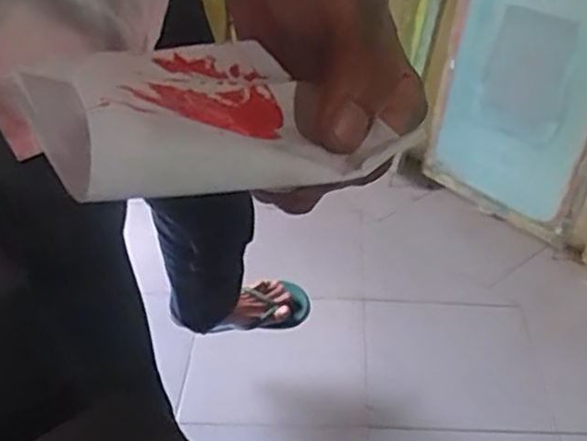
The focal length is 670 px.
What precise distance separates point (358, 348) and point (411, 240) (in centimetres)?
51.9

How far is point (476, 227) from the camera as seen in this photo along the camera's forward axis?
1.969 metres

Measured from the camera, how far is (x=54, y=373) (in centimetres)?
61.4

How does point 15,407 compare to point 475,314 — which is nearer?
point 15,407

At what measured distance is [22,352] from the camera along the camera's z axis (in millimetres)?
615

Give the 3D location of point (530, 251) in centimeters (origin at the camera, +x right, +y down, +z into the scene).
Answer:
(68.1, 9.0, 188.5)

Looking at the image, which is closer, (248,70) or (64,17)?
(248,70)

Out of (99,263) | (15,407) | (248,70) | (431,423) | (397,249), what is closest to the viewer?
(248,70)

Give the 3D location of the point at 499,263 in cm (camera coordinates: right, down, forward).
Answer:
(59.1, 12.7, 187.9)

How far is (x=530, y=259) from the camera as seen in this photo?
1.882m

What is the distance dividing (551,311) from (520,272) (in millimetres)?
151

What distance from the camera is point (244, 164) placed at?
18.6cm

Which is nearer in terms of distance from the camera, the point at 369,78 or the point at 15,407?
the point at 369,78

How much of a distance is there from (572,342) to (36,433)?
1473 millimetres

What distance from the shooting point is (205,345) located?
1.532 m

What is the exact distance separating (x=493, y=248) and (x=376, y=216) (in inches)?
13.96

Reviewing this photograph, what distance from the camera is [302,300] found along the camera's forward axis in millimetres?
1378

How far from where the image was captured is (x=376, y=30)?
230mm

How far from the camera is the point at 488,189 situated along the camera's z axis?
1.897 meters

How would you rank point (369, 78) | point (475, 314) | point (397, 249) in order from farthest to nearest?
point (397, 249), point (475, 314), point (369, 78)

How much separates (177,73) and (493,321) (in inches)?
65.14

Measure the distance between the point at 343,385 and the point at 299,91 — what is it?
131.3cm

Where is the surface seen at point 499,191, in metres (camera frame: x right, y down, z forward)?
(0.581, -0.076, 1.870)
